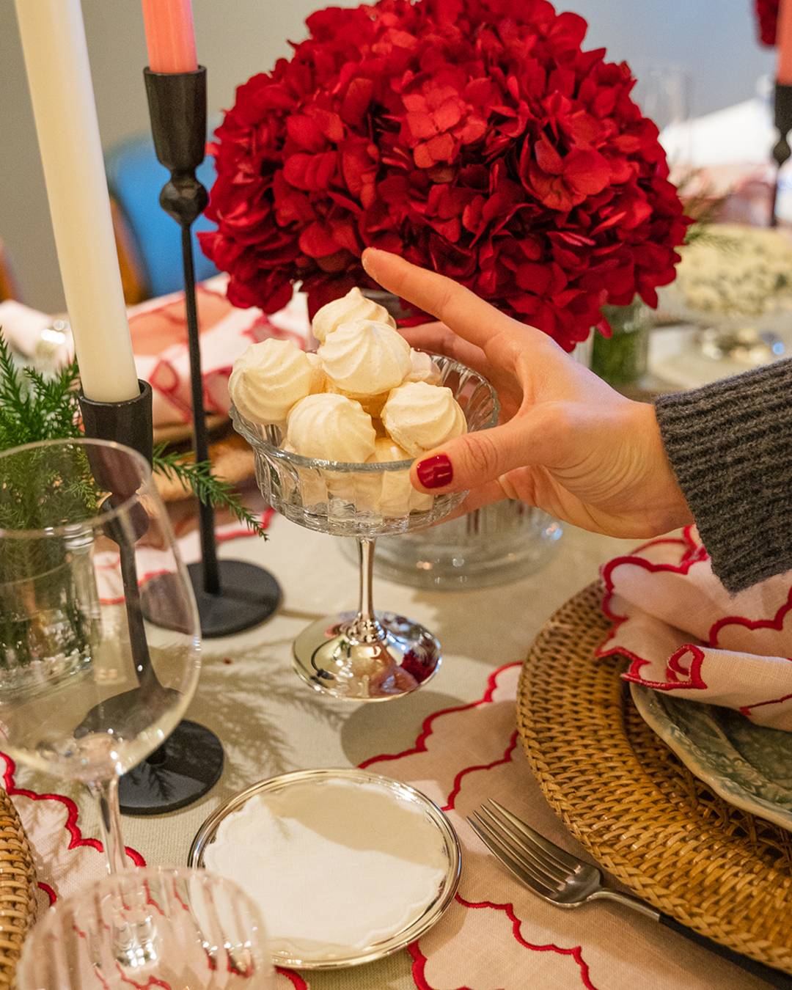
The span of the tall black candle holder near (187,201) along its longest direction is 10.9 inches.
The breadth of the meringue cookie near (365,358) is about 1.5 inches.
The silver plate near (399,793) appears at a camera distance of 27.8 inches.
Between the clear glass vase near (622,345) and the meringue cookie near (365,358), the one that comes first in depth is the meringue cookie.
The silver plate near (399,793) has a width of 4.2 inches.
Going straight from the evergreen sprig near (205,485) to the meringue cookie near (365,358) covers 4.6 inches.
